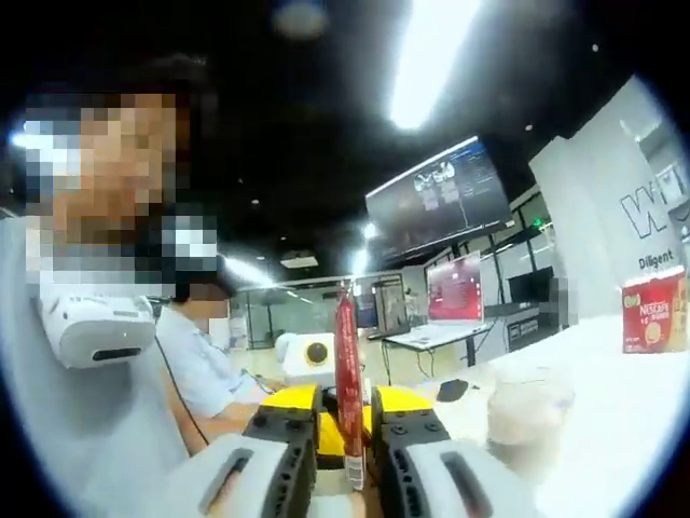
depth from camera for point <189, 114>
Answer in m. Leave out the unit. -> 1.30
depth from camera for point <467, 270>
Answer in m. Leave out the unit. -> 0.71
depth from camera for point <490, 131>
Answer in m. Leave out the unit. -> 1.72
